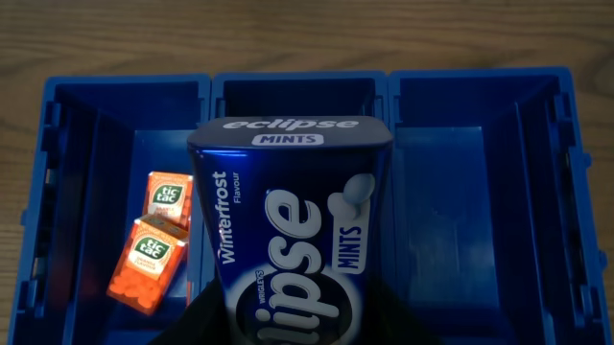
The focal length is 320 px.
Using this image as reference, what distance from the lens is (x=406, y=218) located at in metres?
0.239

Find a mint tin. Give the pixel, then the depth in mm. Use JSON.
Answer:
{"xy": [293, 241], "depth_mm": 63}

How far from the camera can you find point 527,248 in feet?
0.627

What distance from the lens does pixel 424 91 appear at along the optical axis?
19.0cm

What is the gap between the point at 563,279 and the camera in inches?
6.48

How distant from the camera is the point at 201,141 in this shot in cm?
6.1

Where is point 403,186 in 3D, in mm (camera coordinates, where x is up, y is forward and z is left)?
(-8, 233, -73)

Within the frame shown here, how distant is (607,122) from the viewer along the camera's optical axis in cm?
24.8

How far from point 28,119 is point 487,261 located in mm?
390

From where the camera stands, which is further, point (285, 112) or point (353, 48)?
point (353, 48)

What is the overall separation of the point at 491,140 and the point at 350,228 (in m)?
0.219

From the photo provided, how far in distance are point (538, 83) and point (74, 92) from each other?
273 millimetres

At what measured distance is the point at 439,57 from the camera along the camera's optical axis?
264 millimetres

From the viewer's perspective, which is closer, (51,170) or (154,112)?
(51,170)

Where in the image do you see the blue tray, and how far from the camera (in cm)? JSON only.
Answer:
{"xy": [566, 193], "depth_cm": 16.4}

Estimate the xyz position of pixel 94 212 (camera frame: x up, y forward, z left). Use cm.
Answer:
(-2.4, 20.4, 13.8)

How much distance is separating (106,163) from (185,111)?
65mm

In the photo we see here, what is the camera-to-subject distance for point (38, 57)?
0.278m

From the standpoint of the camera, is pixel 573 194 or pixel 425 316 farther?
pixel 425 316
